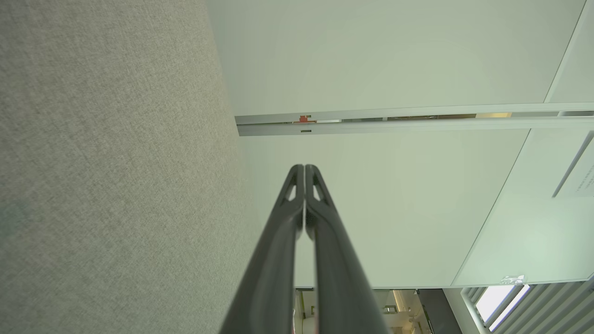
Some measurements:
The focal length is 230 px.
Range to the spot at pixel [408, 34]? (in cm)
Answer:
57.1 cm
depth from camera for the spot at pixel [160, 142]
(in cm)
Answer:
20.8 cm
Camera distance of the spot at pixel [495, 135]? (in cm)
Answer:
67.7 cm
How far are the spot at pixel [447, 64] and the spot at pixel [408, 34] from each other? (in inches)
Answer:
5.5 in
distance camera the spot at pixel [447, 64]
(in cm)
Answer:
59.7 cm
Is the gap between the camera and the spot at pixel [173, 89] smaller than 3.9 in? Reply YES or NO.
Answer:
NO
